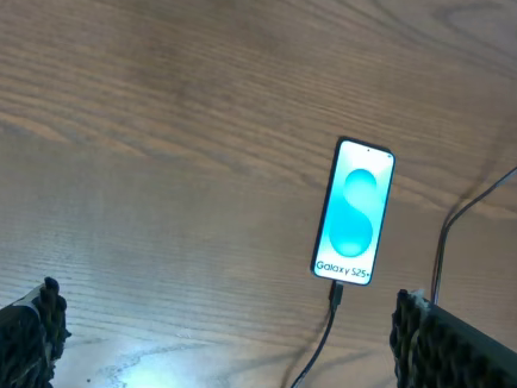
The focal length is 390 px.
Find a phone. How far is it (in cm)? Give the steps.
Position in the image: (343, 258)
Opposite edges: (339, 279), (368, 144)
Apparent span = √((368 - 339)² + (279 - 144)²) = 138 px
True span ≈ 15.8 cm
Distance from the camera = focal length × true span / apparent span = 390 × 15.8 / 138 = 44.7 cm
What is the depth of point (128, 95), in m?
0.383
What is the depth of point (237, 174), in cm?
41.2
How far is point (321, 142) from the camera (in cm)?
43.9
